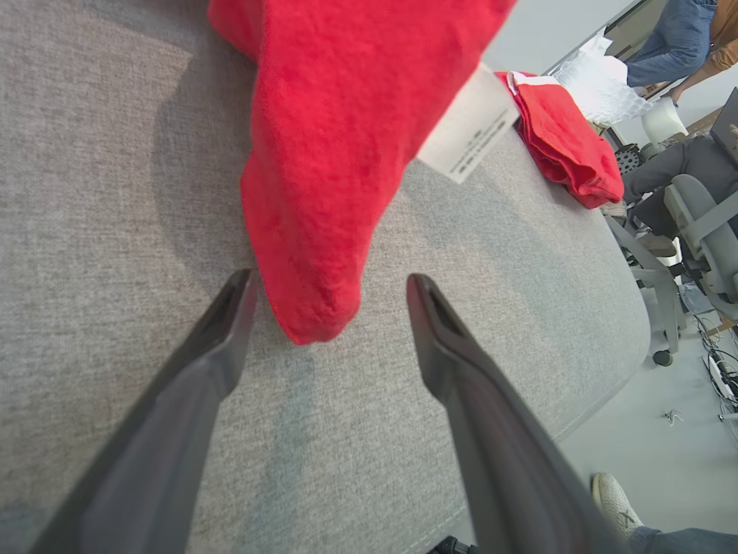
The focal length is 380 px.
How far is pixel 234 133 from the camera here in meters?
0.141

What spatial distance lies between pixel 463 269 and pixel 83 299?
195mm

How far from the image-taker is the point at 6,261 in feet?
0.263

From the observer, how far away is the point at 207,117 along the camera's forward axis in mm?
136

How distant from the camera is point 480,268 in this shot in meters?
0.250

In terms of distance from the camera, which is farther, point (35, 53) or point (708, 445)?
point (708, 445)

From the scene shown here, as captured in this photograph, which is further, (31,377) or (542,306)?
(542,306)

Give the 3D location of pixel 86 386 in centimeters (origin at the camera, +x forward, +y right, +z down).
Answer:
(8.5, -6.8, 2.7)

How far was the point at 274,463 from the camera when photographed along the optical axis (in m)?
0.113

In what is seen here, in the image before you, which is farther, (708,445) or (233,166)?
(708,445)

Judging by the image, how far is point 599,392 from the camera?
320 mm

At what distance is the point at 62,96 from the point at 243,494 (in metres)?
0.128

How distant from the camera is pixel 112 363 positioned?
90 mm

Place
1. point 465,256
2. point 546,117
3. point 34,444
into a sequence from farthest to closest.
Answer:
point 546,117, point 465,256, point 34,444

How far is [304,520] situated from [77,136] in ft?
0.435

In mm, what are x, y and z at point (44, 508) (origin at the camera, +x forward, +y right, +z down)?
(74, -70, 51)

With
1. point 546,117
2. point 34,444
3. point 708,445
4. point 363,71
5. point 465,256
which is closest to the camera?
point 34,444

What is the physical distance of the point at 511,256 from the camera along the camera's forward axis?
0.944ft

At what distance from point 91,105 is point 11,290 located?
6.4 cm

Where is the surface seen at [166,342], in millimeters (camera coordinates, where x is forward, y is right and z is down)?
(101, -56, 18)

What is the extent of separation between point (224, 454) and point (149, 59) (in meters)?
0.138

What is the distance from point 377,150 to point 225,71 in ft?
0.286

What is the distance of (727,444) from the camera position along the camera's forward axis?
2.223 metres
